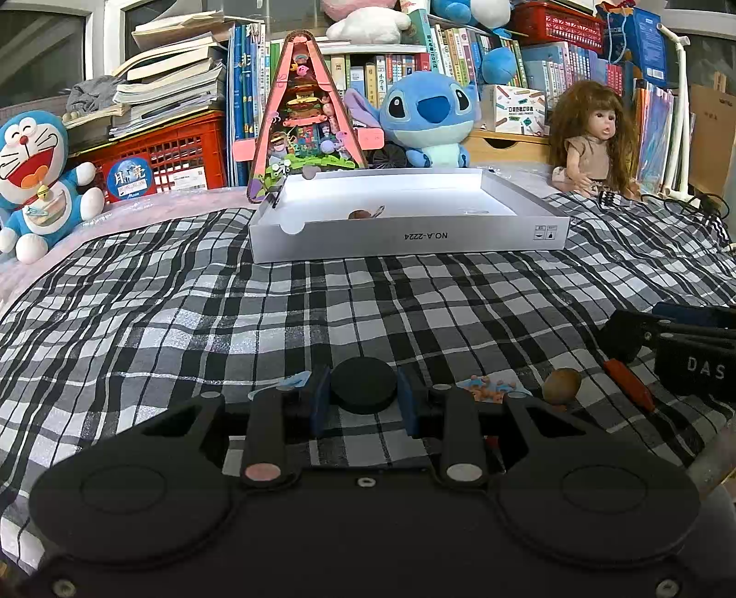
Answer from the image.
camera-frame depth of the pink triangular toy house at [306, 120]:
441 mm.
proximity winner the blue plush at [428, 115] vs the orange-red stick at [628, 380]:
The orange-red stick.
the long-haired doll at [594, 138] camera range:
484 mm.
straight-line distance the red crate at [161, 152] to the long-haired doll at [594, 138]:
773 mm.
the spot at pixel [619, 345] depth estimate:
167 mm.
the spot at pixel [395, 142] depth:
501 mm.
